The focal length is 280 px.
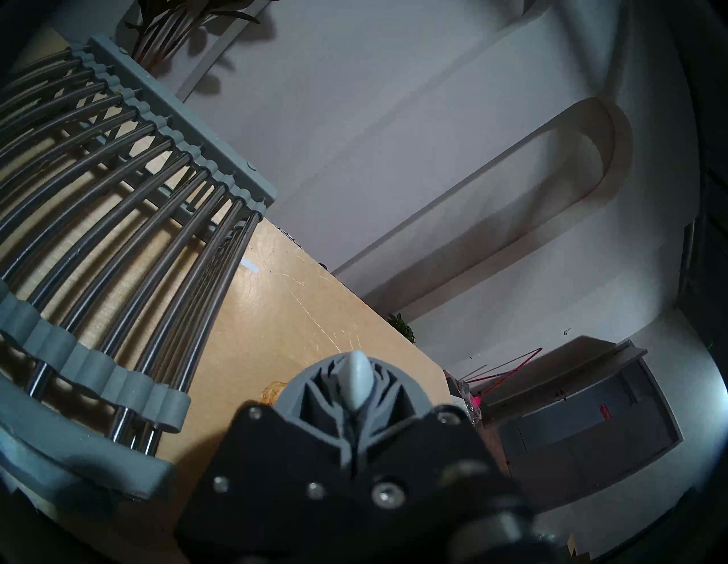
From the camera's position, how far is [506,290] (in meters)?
2.04

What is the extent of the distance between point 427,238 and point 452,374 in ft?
6.47

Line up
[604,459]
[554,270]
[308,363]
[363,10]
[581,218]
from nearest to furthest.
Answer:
[308,363], [363,10], [581,218], [554,270], [604,459]

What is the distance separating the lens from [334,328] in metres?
0.38

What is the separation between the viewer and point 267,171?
1.58 meters

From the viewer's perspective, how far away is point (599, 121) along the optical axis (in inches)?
56.35

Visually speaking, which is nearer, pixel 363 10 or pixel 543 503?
pixel 363 10

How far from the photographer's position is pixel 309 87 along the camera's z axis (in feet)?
4.32

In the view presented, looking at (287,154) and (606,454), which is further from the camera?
(606,454)

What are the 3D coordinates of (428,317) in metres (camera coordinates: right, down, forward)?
(0.558, 0.293, 2.176)

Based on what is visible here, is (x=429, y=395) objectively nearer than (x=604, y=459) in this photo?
Yes

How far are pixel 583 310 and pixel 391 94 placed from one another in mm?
2869

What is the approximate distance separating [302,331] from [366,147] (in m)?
1.28

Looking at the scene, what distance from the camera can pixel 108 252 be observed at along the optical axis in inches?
7.36

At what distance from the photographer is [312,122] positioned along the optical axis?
142.7 cm

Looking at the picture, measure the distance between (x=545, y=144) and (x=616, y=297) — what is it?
85.30 inches

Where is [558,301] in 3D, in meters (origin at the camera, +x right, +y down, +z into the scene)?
(1.694, 0.183, 2.178)

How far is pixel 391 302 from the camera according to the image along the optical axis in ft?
7.64

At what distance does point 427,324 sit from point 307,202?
4.448 ft

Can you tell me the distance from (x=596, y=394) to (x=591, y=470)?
1567mm

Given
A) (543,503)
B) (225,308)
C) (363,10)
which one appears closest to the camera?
(225,308)

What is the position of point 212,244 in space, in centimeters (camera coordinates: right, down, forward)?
(-9.7, -2.4, 17.7)

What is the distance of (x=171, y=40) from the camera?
91.6 cm
